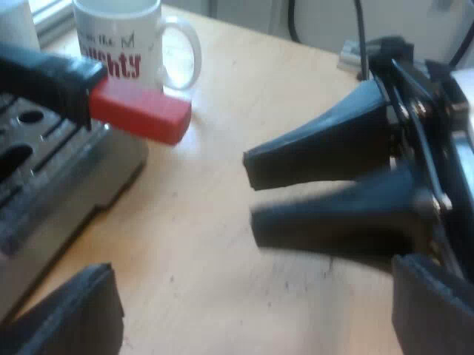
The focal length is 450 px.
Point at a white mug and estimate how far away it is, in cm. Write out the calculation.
Pixel: (119, 31)
Endpoints: (79, 45), (199, 45)
Size in the image = 199 - 79 = 120 px
Physical size ≈ 11.3 cm
Distance = focal length * physical size / size in the image = 450 * 11.3 / 120 = 42.4 cm
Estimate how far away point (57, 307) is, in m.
0.092
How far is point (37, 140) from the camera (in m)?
0.330
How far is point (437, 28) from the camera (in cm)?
124.9
